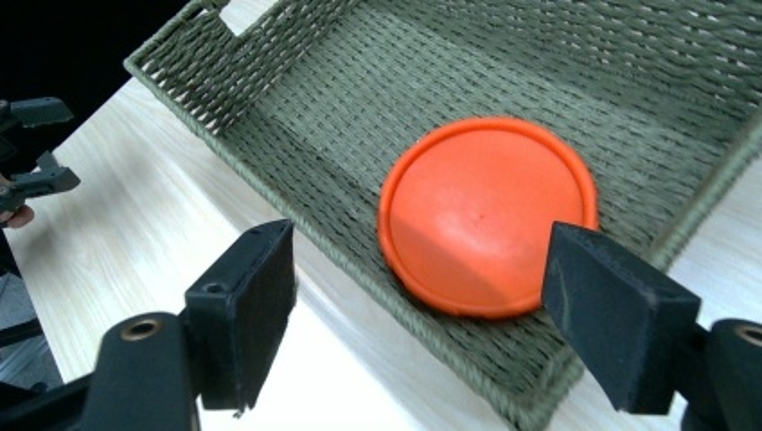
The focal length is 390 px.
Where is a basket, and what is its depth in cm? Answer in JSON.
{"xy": [310, 94], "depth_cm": 40.1}
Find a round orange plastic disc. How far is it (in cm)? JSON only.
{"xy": [491, 178], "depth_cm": 28.0}
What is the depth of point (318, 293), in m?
0.310
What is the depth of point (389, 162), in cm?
33.8
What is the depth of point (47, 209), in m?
0.474
